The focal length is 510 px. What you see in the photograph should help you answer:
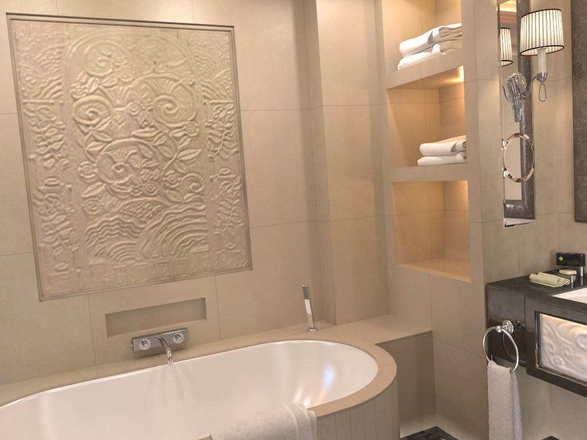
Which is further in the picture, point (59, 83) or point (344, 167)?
point (344, 167)

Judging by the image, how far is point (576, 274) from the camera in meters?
2.25

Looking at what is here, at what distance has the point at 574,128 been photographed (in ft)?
7.71

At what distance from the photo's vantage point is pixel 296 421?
1.77 metres

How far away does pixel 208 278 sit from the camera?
8.95 feet

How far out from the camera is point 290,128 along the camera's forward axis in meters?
2.88

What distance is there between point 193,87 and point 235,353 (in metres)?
1.41

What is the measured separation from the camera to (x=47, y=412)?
7.40 ft

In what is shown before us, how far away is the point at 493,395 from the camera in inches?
87.5

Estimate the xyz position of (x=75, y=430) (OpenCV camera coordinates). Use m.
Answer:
(-0.98, 0.95, 2.28)

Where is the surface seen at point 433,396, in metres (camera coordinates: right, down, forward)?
(0.75, 0.95, 2.74)

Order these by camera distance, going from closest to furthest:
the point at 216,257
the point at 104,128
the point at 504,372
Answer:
the point at 504,372, the point at 104,128, the point at 216,257

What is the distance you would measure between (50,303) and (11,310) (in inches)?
6.4

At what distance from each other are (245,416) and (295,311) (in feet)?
3.89

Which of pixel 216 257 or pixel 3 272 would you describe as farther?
pixel 216 257

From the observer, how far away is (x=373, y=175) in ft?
9.69

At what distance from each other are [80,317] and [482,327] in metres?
1.92

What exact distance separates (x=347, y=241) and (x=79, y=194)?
144cm

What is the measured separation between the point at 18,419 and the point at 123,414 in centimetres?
44

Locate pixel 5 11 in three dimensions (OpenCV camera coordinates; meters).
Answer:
(-1.29, -0.93, 2.27)

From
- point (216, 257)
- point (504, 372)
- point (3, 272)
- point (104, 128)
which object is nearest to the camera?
point (504, 372)

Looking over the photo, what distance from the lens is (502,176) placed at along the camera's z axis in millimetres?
2348
